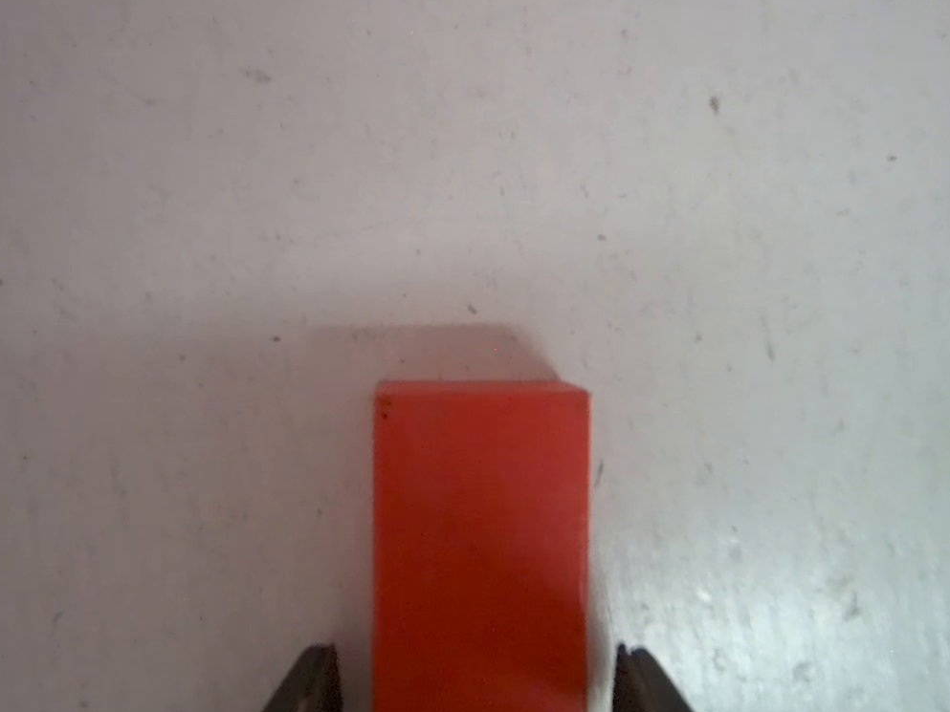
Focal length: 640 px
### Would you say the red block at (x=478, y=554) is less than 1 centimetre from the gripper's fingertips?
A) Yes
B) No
B

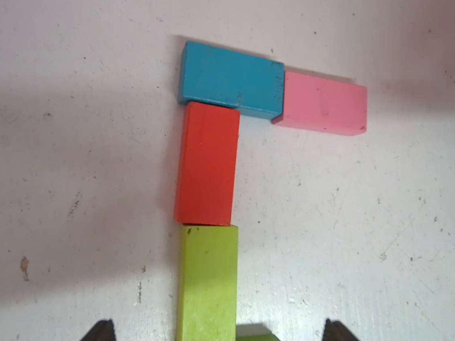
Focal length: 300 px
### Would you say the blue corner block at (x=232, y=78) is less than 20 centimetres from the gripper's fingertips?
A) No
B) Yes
B

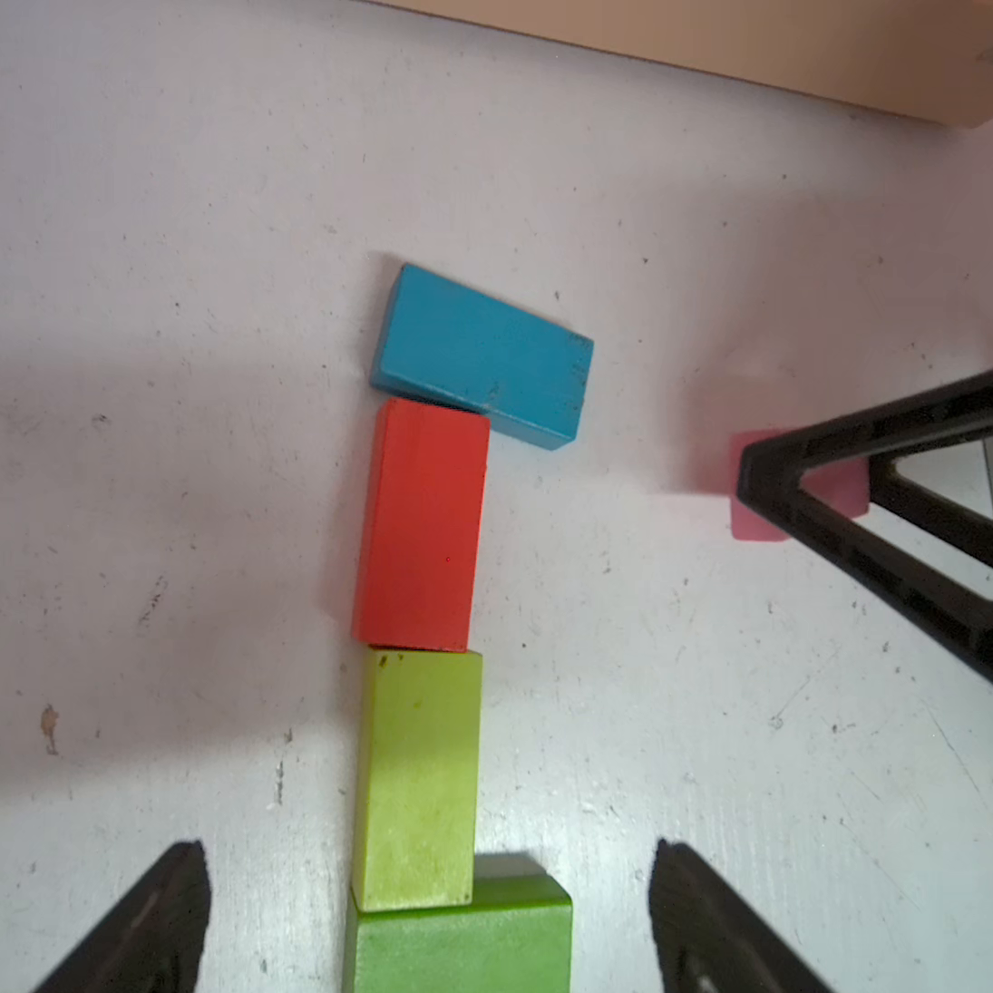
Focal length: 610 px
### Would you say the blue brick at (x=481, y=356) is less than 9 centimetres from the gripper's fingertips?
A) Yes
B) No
B

